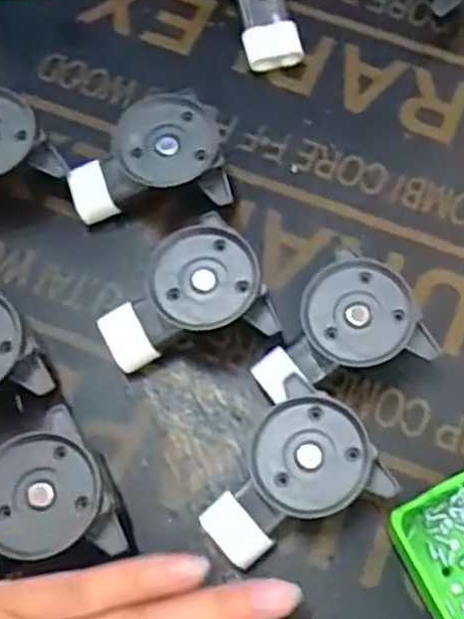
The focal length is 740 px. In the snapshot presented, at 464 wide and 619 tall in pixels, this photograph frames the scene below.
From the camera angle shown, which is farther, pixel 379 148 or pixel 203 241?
pixel 379 148

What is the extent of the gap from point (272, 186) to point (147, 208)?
55mm

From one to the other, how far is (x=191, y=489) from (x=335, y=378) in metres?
0.071

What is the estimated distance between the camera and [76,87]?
36.7 centimetres

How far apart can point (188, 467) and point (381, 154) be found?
0.164 metres

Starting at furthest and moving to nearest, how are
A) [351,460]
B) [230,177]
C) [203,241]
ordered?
[230,177] > [203,241] > [351,460]

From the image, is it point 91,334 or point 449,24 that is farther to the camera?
point 449,24

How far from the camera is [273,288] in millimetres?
317

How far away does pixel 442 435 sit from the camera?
286mm

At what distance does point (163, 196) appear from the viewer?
0.324m

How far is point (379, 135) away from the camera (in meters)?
0.342

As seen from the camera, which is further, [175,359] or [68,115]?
[68,115]

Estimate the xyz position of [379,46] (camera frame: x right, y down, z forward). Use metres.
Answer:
(0.072, -0.127, 0.360)

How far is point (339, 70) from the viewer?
1.172ft

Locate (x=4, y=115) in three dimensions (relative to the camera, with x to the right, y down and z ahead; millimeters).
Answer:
(-92, -80, 329)

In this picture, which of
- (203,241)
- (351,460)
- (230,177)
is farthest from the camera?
(230,177)

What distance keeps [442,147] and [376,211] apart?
0.045 m

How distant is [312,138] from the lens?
0.350 metres

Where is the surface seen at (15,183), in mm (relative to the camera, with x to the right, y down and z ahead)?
(-90, -53, 336)

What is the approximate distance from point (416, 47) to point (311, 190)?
9.3 cm

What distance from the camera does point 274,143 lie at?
1.137 ft

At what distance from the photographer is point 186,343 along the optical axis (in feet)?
1.019

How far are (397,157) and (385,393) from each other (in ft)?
0.373
